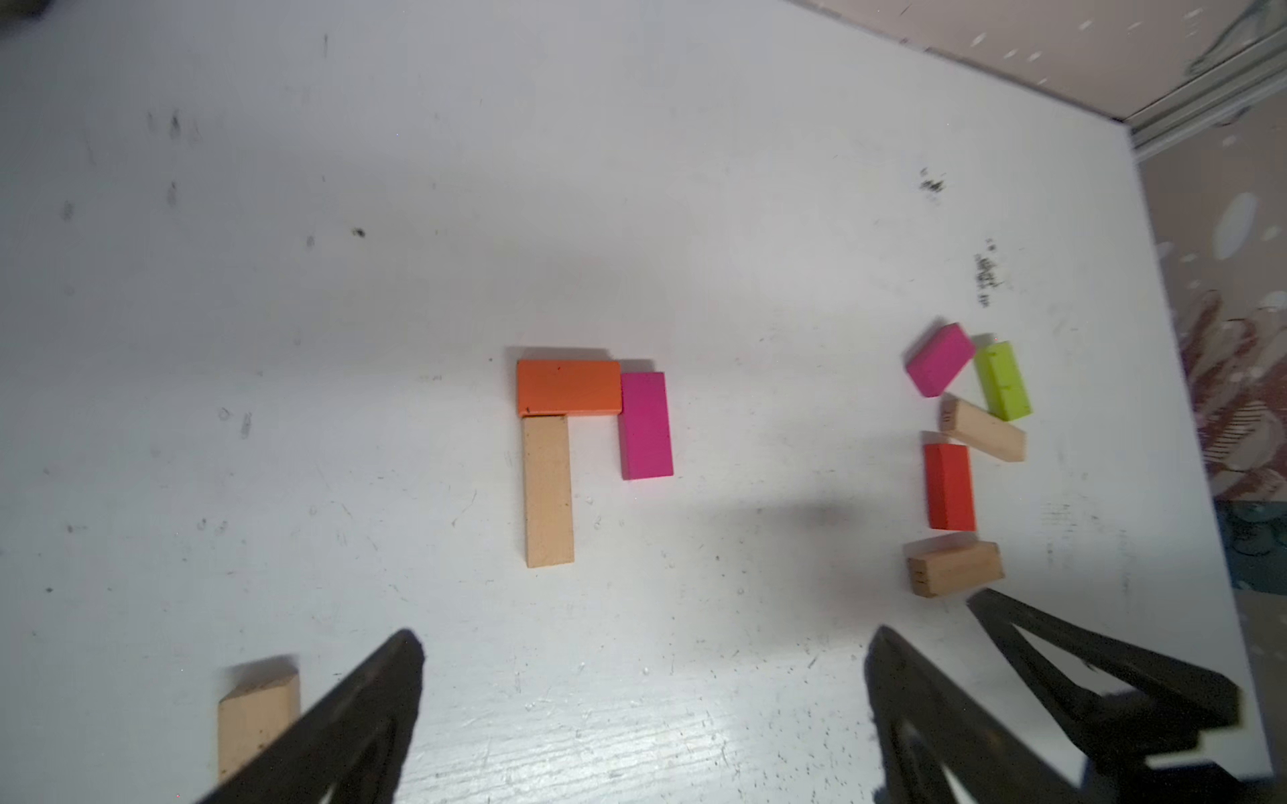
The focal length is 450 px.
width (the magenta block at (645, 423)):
3.1cm
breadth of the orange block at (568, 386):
3.0cm
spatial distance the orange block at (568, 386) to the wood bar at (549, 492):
5.6cm
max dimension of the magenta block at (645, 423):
6.0cm
